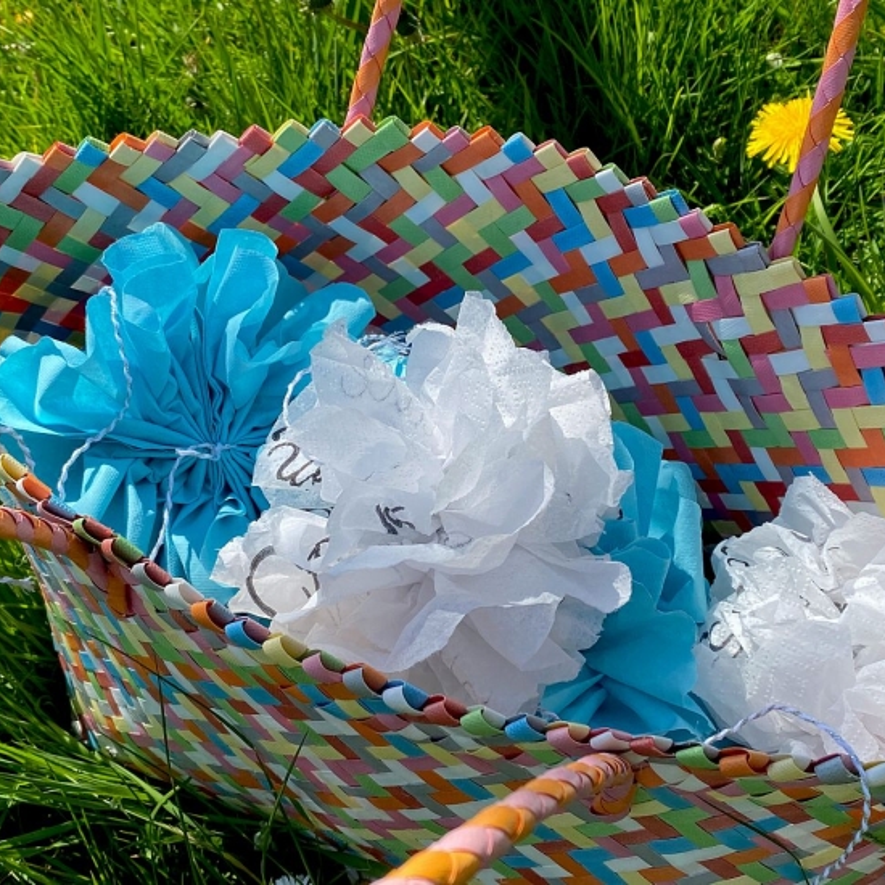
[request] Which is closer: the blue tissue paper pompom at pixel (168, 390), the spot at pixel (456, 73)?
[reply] The blue tissue paper pompom at pixel (168, 390)
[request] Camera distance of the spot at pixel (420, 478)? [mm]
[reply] 585mm
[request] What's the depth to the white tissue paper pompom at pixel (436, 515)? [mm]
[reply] 589mm
